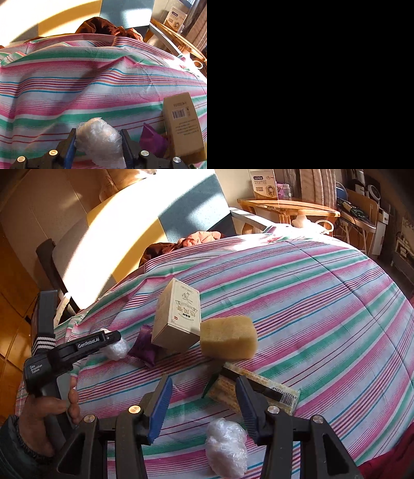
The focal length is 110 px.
(1) Depth to the purple packet at (x=153, y=141), please.
[A] 8.4 inches
[B] 4.9 inches
Solution: B
(2) How far away does point (x=179, y=134) sit from the point where this was shot?
[A] 25.8 inches
[B] 14.7 inches
[C] 8.3 inches
[D] 4.7 inches
Solution: D
(3) Give me the range from the camera to point (x=130, y=80).
[A] 8.8 inches
[B] 5.6 inches
[C] 2.3 inches
[D] 3.6 inches
Solution: A
(4) How far apart are the striped bedcover at (x=80, y=87) and the tan carton at (x=182, y=122) in real space, point to point?
[A] 13.1 inches
[B] 1.7 inches
[C] 3.3 inches
[D] 6.6 inches
Solution: D
(5) Taking depth into account, what's the distance between point (x=98, y=155) and the purple packet at (x=153, y=141)?
[A] 1.8 inches
[B] 3.2 inches
Solution: B
(6) How far away does the striped bedcover at (x=80, y=87) sit from the point where this was shot?
[A] 7.0 inches
[B] 3.5 inches
[C] 1.7 inches
[D] 14.2 inches
Solution: A
(7) Is point (x=84, y=29) in front of the tan carton at (x=182, y=122), as seen from the camera?
[A] No
[B] Yes
Solution: A
(8) What depth does the camera see point (x=98, y=155) at?
[A] 3.5 inches
[B] 1.8 inches
[C] 0.9 inches
Solution: A
